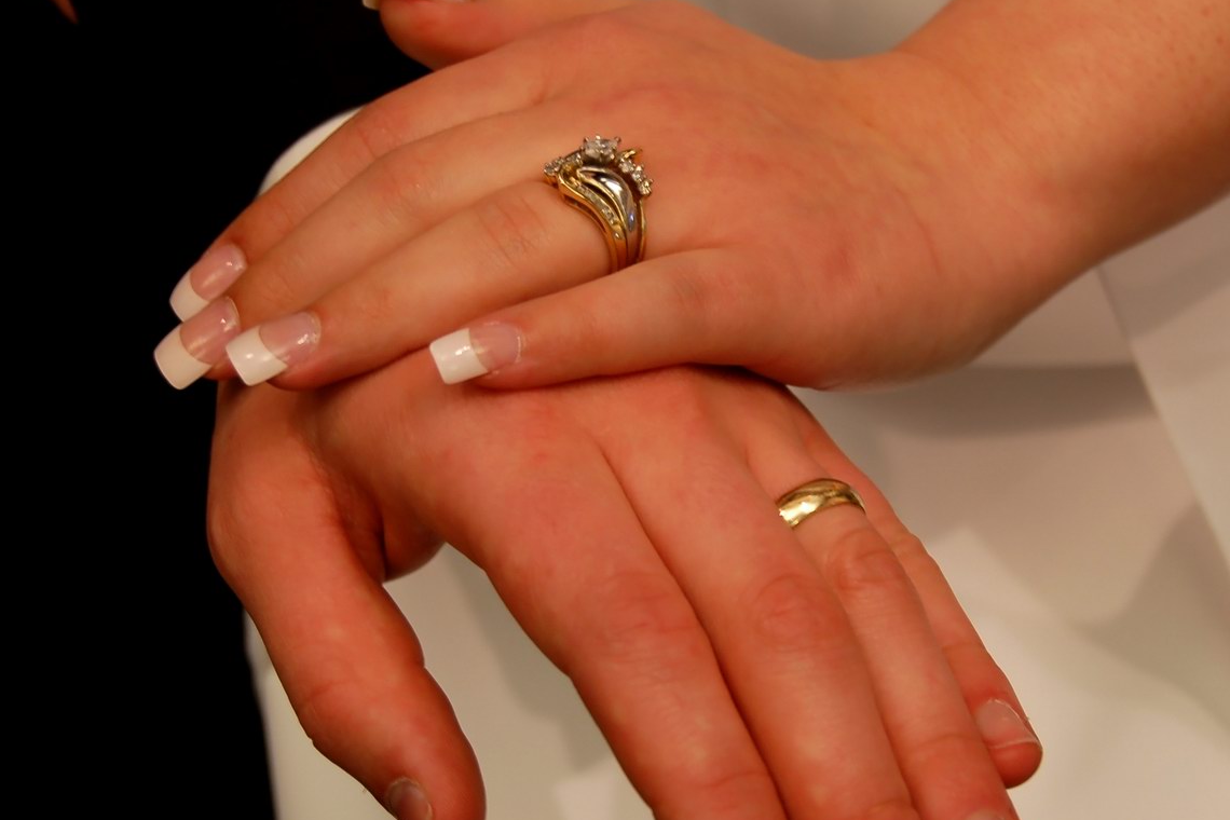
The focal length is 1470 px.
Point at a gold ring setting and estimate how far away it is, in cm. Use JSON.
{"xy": [607, 193], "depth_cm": 23.7}
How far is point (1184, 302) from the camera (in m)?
0.301
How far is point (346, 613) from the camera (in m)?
0.229
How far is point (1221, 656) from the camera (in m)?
0.286
